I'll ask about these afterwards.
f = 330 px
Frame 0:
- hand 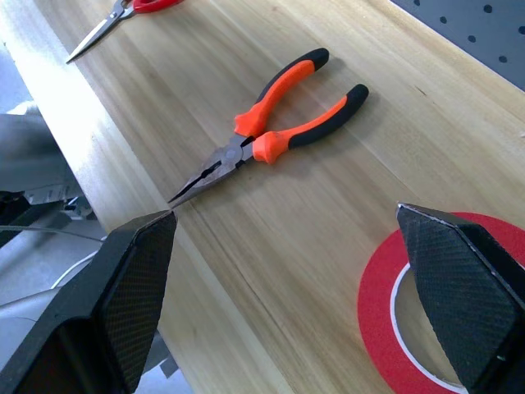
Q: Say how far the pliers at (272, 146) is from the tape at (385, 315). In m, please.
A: 0.126
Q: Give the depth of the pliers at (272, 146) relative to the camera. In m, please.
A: 0.223
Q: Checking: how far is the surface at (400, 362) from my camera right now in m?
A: 0.175
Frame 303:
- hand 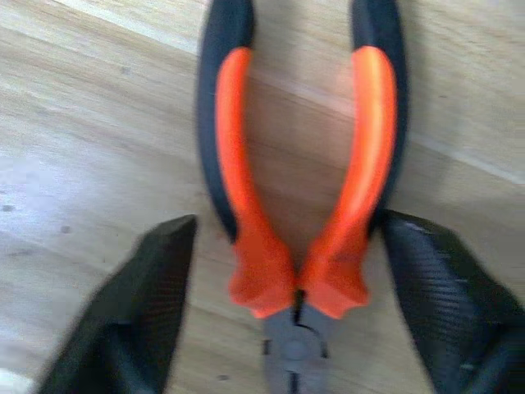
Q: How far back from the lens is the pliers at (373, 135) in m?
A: 0.085
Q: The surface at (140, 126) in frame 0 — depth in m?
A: 0.266
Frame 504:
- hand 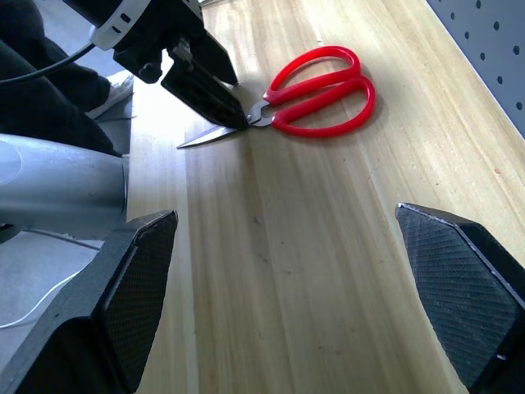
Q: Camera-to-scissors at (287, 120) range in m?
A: 0.256
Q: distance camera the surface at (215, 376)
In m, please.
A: 0.188
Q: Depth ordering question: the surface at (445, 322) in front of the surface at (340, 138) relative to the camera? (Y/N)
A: Y
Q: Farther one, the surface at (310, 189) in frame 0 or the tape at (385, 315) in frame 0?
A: surface at (310, 189) in frame 0
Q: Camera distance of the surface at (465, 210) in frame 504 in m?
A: 0.195
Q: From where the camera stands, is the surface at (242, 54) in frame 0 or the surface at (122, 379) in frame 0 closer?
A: surface at (122, 379) in frame 0
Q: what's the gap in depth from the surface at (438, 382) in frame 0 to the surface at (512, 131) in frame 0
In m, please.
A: 0.037
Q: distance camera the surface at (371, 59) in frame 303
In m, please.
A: 0.082
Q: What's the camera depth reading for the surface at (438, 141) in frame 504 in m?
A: 0.219
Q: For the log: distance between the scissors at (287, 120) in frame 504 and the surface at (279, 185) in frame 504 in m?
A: 0.057
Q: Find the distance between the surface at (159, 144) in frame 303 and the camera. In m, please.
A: 0.102
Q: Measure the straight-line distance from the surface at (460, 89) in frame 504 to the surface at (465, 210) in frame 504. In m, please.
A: 0.097
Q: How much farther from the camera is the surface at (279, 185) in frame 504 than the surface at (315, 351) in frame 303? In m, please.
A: 0.133
